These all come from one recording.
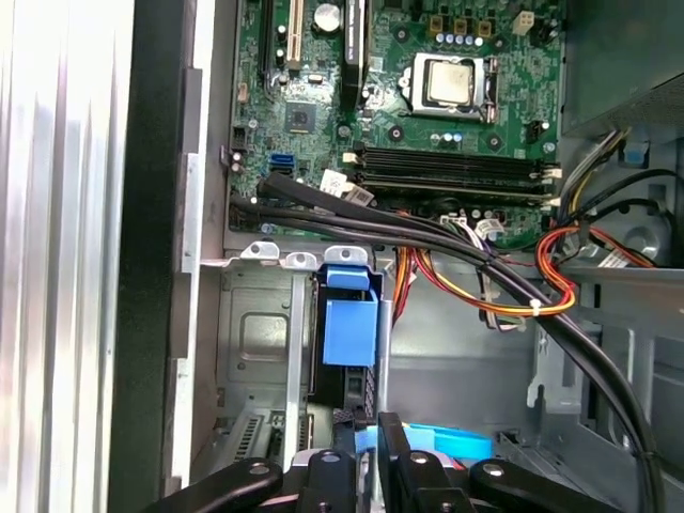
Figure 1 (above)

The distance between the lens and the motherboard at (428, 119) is 314 mm.
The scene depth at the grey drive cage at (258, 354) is 318 mm.
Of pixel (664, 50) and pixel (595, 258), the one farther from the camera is pixel (595, 258).
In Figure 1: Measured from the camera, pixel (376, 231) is 241 mm away.
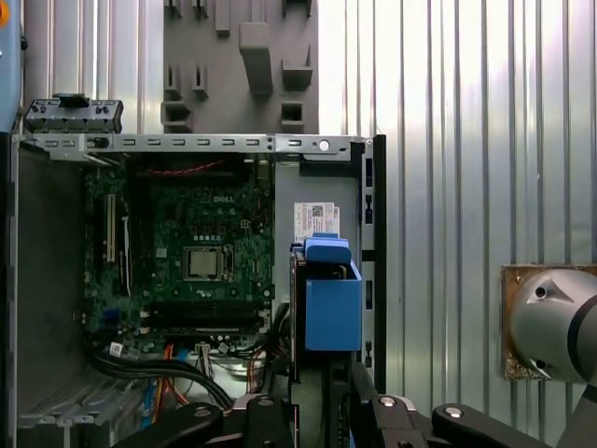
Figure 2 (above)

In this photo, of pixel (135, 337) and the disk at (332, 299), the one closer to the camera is the disk at (332, 299).
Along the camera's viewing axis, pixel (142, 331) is 459 mm out.
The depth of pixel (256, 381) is 450 mm.
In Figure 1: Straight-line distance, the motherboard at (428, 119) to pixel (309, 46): 102 mm.
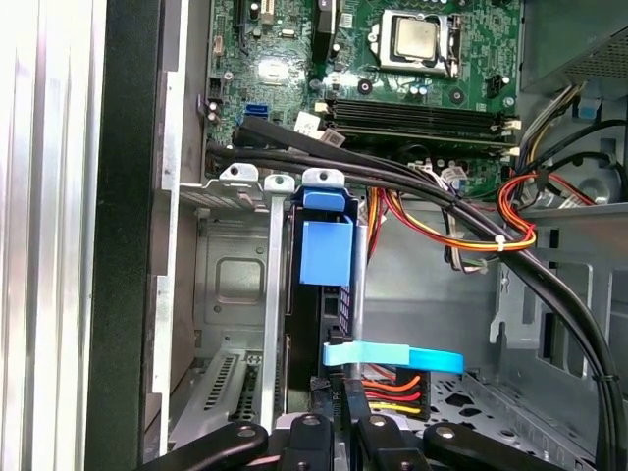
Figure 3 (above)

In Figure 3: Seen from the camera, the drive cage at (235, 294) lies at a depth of 307 mm.
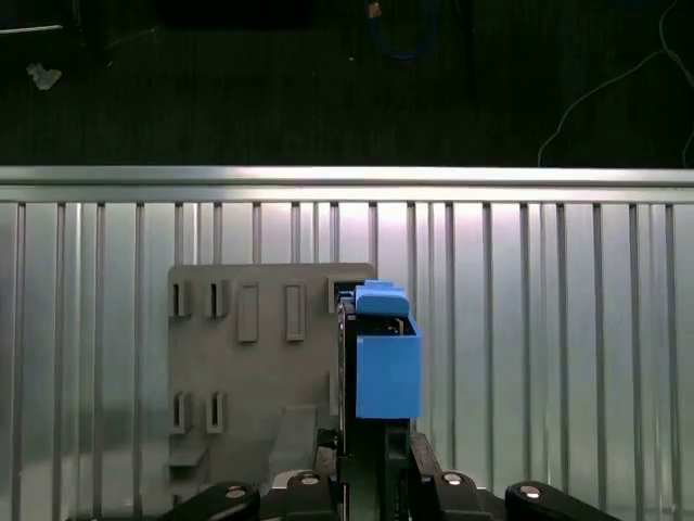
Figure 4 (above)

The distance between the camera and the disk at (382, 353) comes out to 126 mm.
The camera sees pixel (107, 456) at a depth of 426 mm.
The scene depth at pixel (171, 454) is 402 mm.
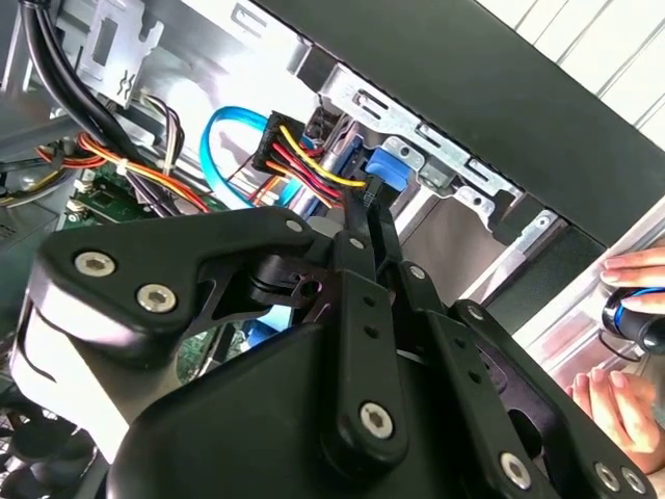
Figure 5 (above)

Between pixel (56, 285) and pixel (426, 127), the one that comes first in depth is pixel (56, 285).
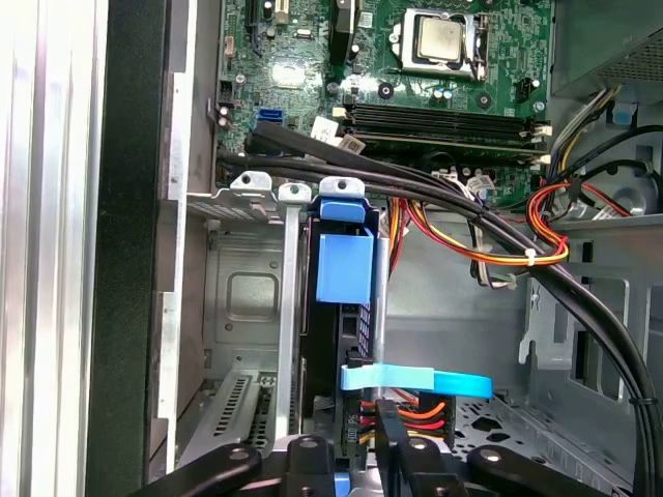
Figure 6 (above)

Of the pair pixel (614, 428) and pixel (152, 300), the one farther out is pixel (614, 428).
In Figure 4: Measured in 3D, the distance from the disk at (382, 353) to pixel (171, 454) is 361 mm.
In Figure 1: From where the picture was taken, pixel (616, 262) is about 281 mm away.
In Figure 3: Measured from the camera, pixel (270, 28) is 293 mm away.
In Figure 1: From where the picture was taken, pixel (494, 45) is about 316 mm away.
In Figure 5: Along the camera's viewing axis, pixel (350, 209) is 147 mm out.
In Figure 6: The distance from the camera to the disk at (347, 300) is 156 mm.
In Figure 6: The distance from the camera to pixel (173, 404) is 143 mm.
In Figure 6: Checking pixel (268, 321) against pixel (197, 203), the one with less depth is pixel (197, 203).
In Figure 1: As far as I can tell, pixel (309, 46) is 308 mm from the camera.
